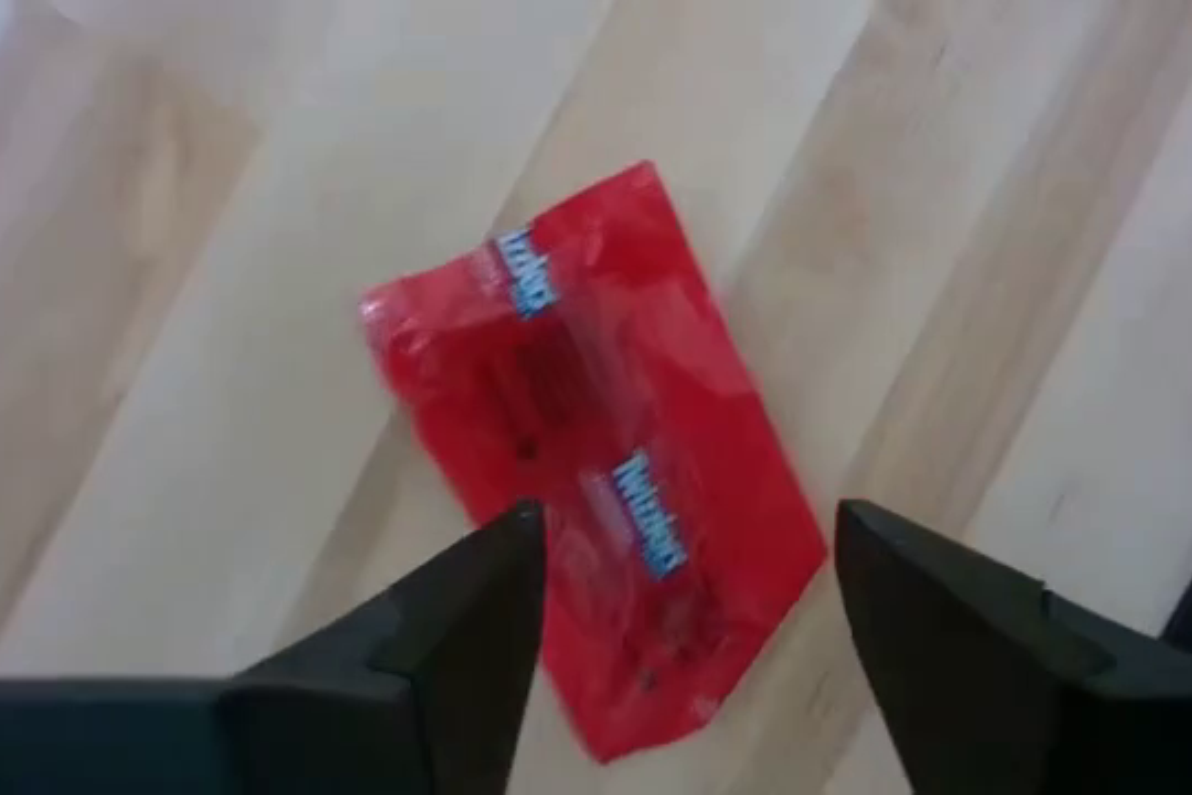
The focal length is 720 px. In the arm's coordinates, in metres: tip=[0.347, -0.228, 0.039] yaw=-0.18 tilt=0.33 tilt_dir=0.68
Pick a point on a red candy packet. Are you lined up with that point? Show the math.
Red candy packet: pixel (557, 352)
Spot straight below the gripper: (646, 486)
Offset right in the picture ≈ -0.017 m
Offset up in the picture ≈ 0.026 m
Picture right, in the arm's axes = (cos(yaw), sin(yaw)) = (cos(-0.18), sin(-0.18)) = (0.984, -0.179)
Picture up, in the arm's axes = (-sin(yaw), cos(yaw)) = (0.179, 0.984)
Move = offset right * picture right + offset up * picture up = -0.017 * (0.984, -0.179) + 0.026 * (0.179, 0.984) = (-0.012, 0.029) m
New position = tip + move = (0.347, -0.228) + (-0.012, 0.029) = (0.335, -0.199) m
Length of the move = sqrt((-0.012)^2 + 0.029^2) = 0.031 m
Lined up (within 0.02 m)? 0.031 >= 0.02, so no
